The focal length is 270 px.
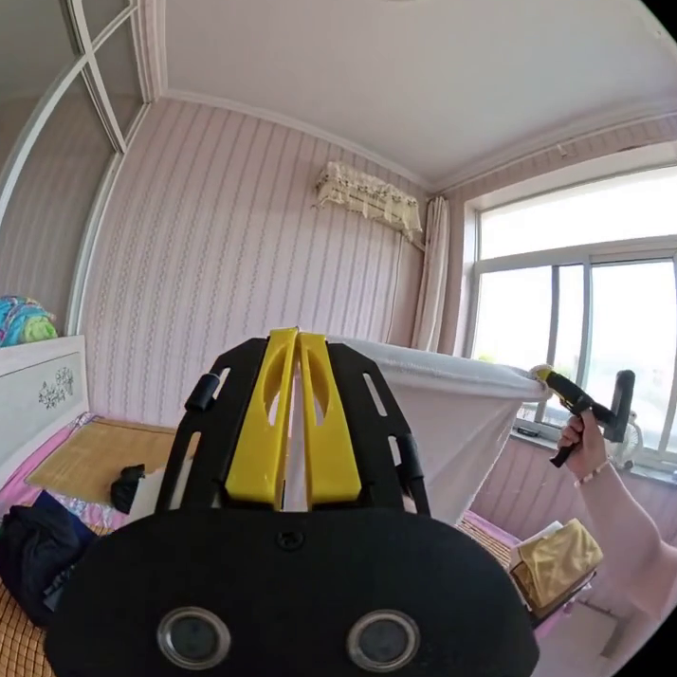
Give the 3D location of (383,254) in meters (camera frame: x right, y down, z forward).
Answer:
(0.478, -0.857, 2.678)

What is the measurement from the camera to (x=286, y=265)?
2.19 metres

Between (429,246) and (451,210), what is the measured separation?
563 mm

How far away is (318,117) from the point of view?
196.3 centimetres

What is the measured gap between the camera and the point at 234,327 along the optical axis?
80.53 inches

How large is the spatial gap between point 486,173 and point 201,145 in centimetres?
295.4

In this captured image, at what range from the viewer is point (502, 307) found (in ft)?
8.20

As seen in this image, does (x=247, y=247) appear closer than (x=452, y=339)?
Yes

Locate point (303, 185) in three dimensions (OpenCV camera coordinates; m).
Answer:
(-0.279, -1.372, 2.154)

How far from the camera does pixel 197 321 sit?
1.88 metres

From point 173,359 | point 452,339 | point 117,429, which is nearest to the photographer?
point 117,429

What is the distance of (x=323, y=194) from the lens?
2.19m

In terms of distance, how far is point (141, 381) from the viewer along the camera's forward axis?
1688 mm

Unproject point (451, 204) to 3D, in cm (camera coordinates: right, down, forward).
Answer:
(140.0, -157.4, 284.8)

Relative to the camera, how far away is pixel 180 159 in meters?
1.59

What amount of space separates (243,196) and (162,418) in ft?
6.35

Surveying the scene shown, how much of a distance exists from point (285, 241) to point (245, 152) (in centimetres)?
87.6

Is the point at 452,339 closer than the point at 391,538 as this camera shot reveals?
No

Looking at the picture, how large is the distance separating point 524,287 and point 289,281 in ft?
7.52

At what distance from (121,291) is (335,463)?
2.20m

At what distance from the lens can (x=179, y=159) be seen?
5.193ft

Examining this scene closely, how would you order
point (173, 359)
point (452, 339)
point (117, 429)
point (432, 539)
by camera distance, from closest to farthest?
point (432, 539)
point (117, 429)
point (173, 359)
point (452, 339)

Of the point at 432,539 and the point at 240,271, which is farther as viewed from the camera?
the point at 240,271
